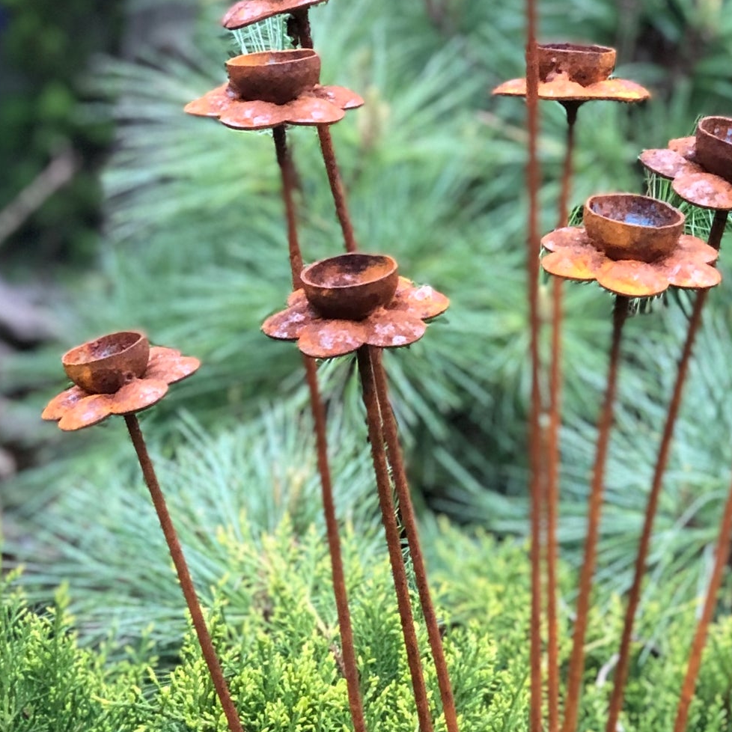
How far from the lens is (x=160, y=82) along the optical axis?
7.23ft

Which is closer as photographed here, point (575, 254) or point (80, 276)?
point (575, 254)

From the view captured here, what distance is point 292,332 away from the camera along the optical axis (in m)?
0.81

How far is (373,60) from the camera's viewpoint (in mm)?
2180

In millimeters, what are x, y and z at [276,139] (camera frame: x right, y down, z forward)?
(-55, -141, 861)

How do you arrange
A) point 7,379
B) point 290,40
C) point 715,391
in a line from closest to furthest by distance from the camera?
1. point 290,40
2. point 715,391
3. point 7,379

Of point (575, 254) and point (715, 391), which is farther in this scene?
point (715, 391)

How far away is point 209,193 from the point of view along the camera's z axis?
6.75ft

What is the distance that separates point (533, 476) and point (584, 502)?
106 centimetres

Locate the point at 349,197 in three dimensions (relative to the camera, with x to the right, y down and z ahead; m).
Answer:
(-0.02, -0.24, 1.97)

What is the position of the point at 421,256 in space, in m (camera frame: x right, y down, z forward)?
(0.08, -0.16, 1.99)

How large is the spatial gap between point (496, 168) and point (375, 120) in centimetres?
35

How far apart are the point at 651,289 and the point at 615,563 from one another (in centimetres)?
104

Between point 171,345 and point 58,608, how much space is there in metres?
0.87

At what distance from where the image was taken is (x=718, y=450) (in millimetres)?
1720

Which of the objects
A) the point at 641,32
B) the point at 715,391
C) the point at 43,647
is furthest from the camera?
the point at 641,32

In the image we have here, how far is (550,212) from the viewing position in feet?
6.85

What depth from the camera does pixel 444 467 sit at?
6.69ft

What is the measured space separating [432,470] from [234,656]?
0.84 meters

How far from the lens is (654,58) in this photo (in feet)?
7.21

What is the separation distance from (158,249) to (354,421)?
658 mm

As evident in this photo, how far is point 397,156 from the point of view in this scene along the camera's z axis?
2.00 m

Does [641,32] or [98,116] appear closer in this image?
[641,32]
